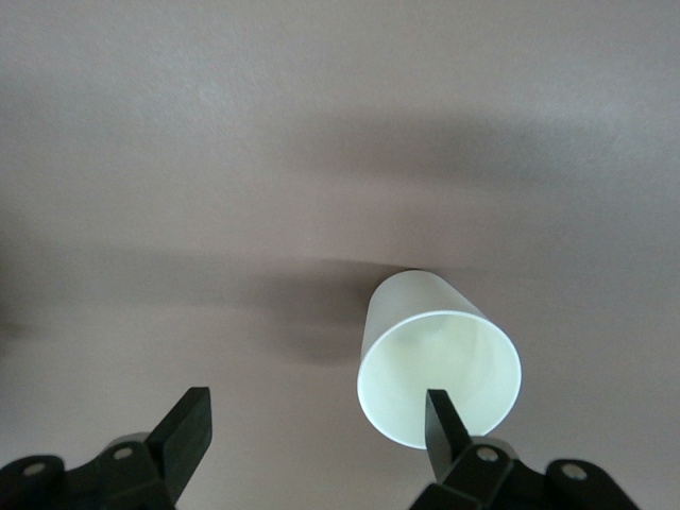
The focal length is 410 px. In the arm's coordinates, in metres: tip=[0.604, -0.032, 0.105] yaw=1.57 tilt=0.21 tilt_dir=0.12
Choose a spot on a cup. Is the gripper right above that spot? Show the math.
Cup: at (428, 339)
Where the gripper would land: (322, 305)
Gap right in the picture ≈ 0.068 m
Gap up in the picture ≈ -0.023 m
Picture right, in the arm's axes = (cos(yaw), sin(yaw)) = (cos(1.57), sin(1.57)) = (0.001, 1.000)
Picture up, in the arm's axes = (-sin(yaw), cos(yaw)) = (-1.000, 0.001)
Move = gap right × picture right + gap up × picture up = 0.068 × (0.001, 1.000) + (-0.023) × (-1.000, 0.001) = (0.023, 0.068) m
New position = tip + move = (0.604, -0.032) + (0.023, 0.068) = (0.627, 0.036) m
Length of the move = √(0.023² + 0.068²) = 0.072 m
Lined up (within 0.02 m)? 0.072 ≥ 0.02, so no
